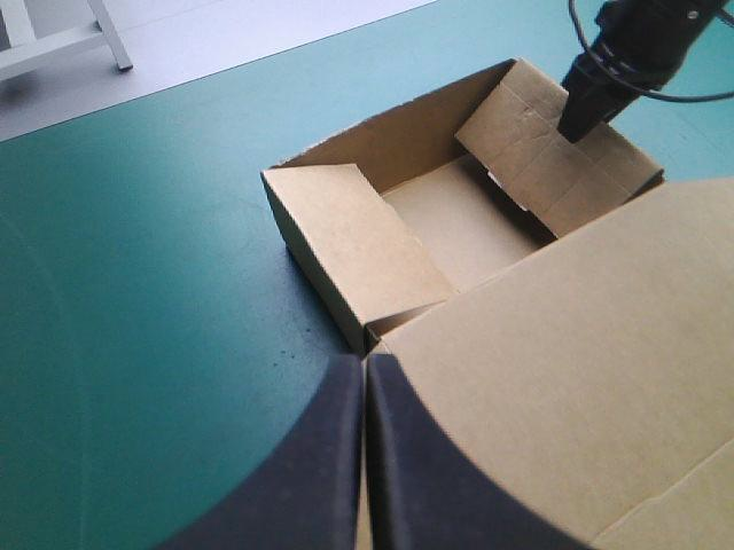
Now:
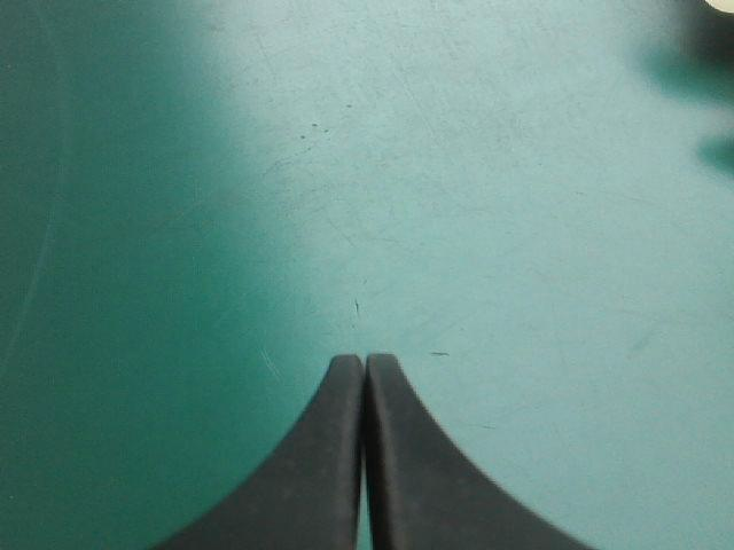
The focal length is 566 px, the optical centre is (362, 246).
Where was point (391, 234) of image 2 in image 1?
hidden
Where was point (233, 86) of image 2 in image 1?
[213, 319]
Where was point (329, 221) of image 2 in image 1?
hidden
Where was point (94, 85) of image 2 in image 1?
[98, 328]
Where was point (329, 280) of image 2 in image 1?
hidden
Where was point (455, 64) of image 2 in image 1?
hidden
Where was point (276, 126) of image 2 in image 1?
[253, 357]
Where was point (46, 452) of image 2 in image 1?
out of view
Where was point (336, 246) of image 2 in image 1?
hidden
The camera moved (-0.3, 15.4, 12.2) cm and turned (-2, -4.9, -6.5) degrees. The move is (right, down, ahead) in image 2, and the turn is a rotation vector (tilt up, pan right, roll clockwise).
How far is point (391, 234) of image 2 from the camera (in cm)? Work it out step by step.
In image 1: hidden, so can't triangulate
Depth ≈ 32.9 cm
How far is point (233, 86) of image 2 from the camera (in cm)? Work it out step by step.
In image 1: (213, 319)
Lens distortion: small
Without the rotation = (213, 319) rotated by (2, 4.9, 6.5) degrees = (258, 284)
Parallax in y = 284 - 86 = 198 px
Pixels from centre = 284 - 246 = 38 px
Depth = (focal length · move down - pixels from centre · move ahead) / parallax = (566 · 15.4 - 38 · 12.2) / 198 = (8716.4 - 463.6) / 198 = 8252.8 / 198 = 41.7 cm
